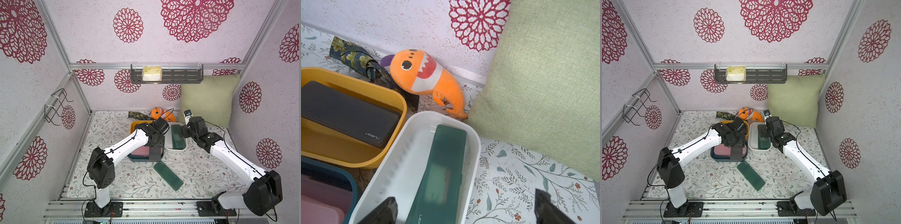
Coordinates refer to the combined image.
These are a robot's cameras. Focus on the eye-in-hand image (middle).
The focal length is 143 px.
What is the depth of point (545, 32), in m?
0.242
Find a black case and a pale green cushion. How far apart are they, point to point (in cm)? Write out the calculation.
Black case: pixel (338, 114), depth ≈ 27.8 cm
Pale green cushion: pixel (573, 88), depth ≈ 26.1 cm
Gap across the image ≈ 44.7 cm
Depth gap = 27.8 - 26.1 = 1.7 cm
Total distance = √(gap across the image² + depth gap²) = √(44.7² + 1.7²) = 44.7 cm
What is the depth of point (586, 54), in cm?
23.7
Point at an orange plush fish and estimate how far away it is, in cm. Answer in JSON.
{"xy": [422, 73], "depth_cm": 34.4}
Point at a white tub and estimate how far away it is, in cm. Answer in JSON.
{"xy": [400, 167], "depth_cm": 30.7}
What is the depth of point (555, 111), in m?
0.285
